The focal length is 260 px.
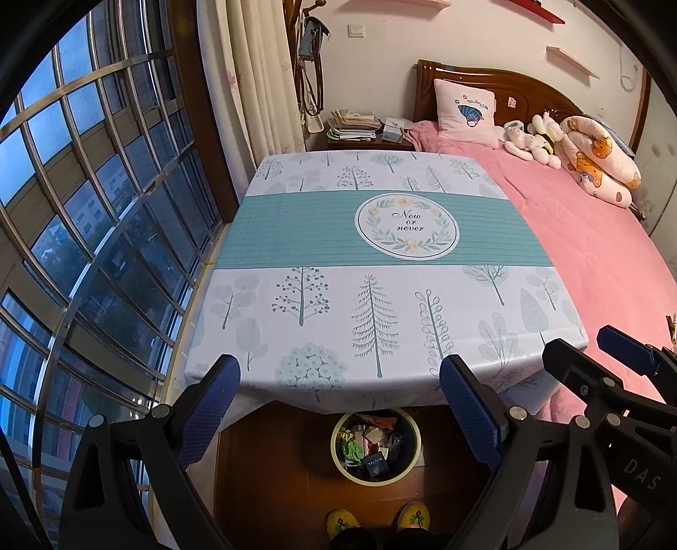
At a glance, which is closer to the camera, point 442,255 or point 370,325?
point 370,325

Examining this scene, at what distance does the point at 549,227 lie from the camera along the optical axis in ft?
2.254

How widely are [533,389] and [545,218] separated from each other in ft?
2.226

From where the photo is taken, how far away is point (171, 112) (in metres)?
0.570

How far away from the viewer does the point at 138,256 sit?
533mm

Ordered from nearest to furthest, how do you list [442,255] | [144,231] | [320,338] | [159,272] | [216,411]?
[216,411] → [320,338] → [442,255] → [144,231] → [159,272]

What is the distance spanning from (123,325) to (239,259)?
1.243 ft

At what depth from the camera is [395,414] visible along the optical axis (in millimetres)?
659

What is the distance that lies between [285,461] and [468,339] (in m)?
0.780

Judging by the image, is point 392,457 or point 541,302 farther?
point 392,457

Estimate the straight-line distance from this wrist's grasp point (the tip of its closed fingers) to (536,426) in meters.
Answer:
0.099

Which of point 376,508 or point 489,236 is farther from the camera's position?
point 376,508

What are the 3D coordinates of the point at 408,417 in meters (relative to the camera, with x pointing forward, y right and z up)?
(0.629, 0.193, -0.358)

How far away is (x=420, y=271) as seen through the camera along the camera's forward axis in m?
0.402

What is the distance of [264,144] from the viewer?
0.775 metres

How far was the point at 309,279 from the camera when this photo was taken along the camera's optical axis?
40.0cm

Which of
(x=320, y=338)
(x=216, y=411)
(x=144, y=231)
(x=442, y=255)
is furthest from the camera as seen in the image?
(x=144, y=231)

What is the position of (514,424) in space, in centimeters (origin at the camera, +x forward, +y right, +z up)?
(6.0, 5.6, -4.4)

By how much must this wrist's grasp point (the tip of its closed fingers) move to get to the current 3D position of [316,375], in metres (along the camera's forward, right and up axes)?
(0.176, -0.025, -0.075)

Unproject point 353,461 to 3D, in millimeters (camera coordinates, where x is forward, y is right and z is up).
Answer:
(657, 50, -528)

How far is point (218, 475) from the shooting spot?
0.683 meters

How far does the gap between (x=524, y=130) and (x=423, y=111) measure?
72.3cm

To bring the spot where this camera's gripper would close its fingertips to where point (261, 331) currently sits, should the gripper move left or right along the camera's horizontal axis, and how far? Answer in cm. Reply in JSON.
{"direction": "left", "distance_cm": 10.4}

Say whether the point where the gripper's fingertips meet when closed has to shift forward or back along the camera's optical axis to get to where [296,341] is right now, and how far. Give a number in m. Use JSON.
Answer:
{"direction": "forward", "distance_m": 0.207}

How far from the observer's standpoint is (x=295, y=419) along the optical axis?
85.2 centimetres

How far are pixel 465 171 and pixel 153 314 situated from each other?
963 mm

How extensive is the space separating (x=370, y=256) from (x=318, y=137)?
4.083 feet
